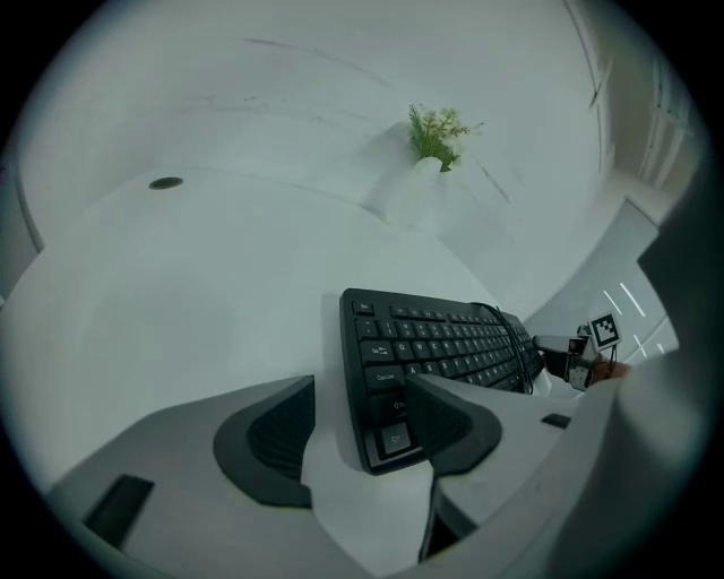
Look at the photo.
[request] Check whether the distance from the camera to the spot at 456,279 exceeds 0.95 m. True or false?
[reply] False.
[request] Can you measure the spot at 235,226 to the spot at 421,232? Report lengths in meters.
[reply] 0.533 m.
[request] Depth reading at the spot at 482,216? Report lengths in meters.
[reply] 0.613 m.
